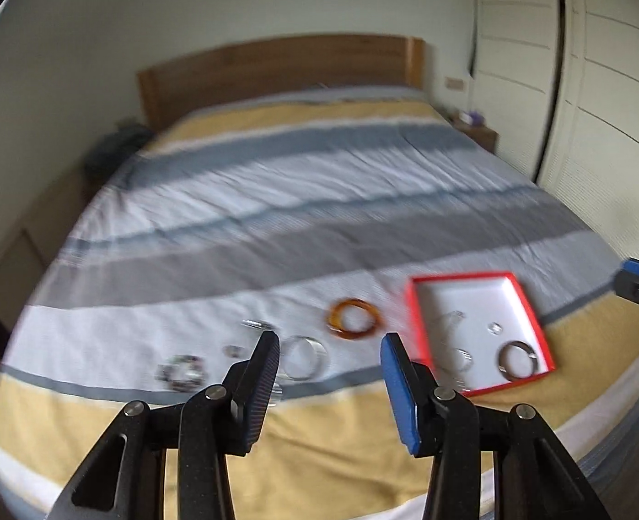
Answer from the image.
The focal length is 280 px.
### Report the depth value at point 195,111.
134.7 cm

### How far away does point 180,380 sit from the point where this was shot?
35.8 cm

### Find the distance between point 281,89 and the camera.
151.1 cm

